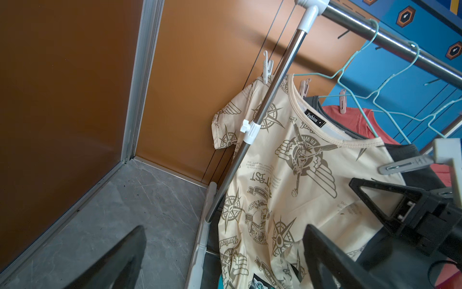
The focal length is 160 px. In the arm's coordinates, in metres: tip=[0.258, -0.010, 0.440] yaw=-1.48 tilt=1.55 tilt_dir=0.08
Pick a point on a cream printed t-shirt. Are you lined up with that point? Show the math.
Cream printed t-shirt: at (289, 190)
Where the gripper would land if lowered vertically: below the image
Offset right in the image ≈ 0.237 m
Offset up in the image ≈ 0.252 m
Image right, in the arm's axes = (cos(yaw), sin(yaw)) = (cos(-1.48), sin(-1.48)) = (0.091, -0.996)
Image up, in the arm's axes = (-sin(yaw), cos(yaw)) = (0.996, 0.091)
Move = offset right × image right + offset up × image up = 0.237 × (0.091, -0.996) + 0.252 × (0.996, 0.091) = (0.273, -0.213) m
New position = tip + move = (0.258, -0.010) + (0.273, -0.213) = (0.531, -0.223) m
Length of the move = √(0.273² + (-0.213)²) = 0.346 m
Lined up (within 0.02 m)? 0.346 ≥ 0.02, so no
